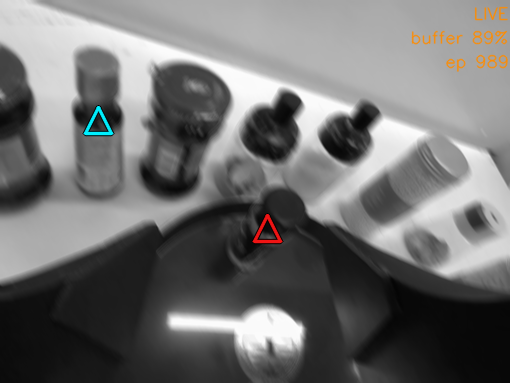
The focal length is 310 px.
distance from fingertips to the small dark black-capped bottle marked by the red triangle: 0.111 metres
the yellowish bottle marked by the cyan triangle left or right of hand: left
